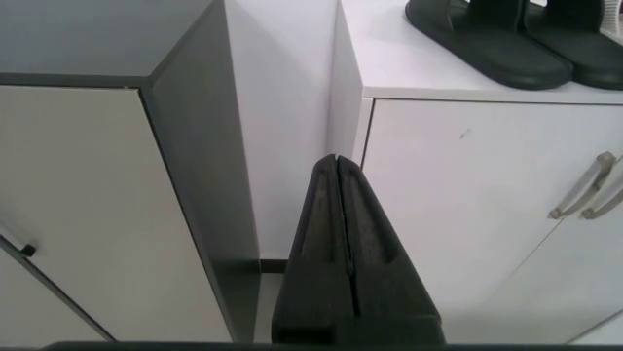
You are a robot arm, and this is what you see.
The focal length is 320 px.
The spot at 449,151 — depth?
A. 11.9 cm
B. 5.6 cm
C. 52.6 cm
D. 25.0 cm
D
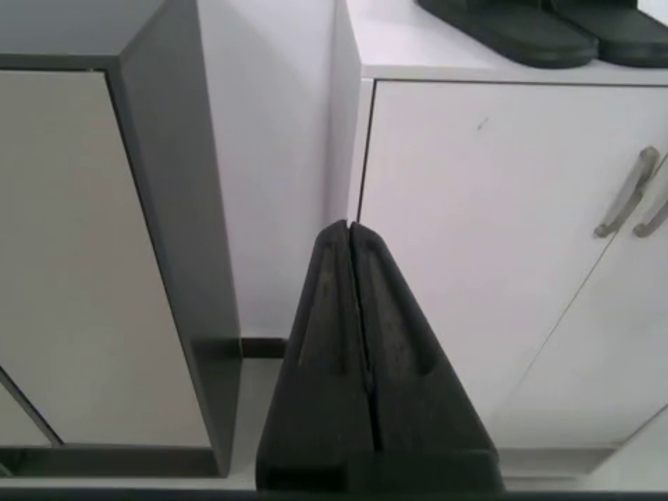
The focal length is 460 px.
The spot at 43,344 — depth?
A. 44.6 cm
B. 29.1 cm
A
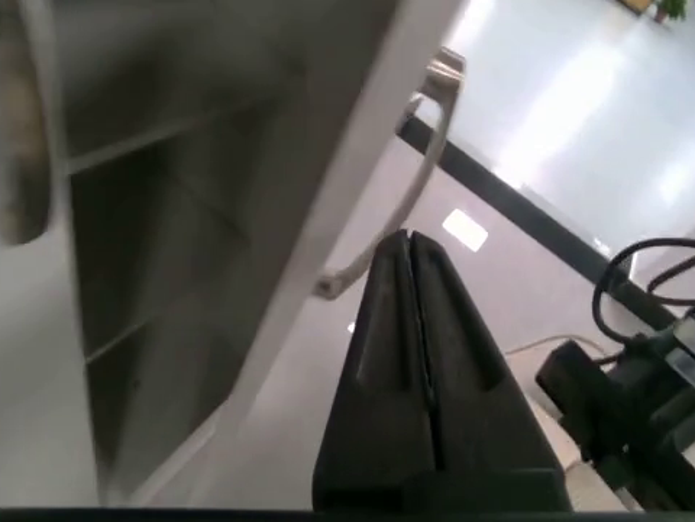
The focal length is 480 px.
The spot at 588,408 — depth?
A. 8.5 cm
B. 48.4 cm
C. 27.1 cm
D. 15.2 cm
C
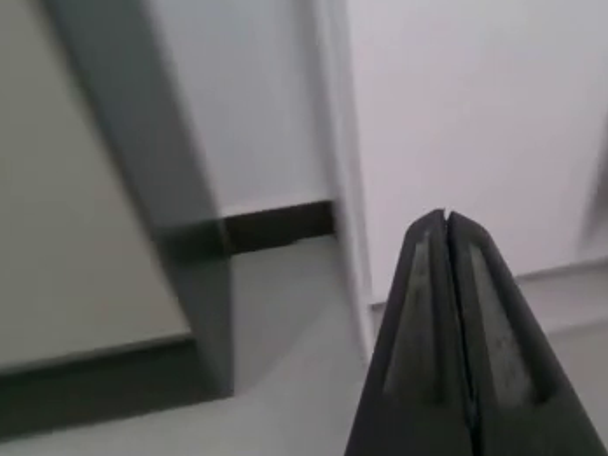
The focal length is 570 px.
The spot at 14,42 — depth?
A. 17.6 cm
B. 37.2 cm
B
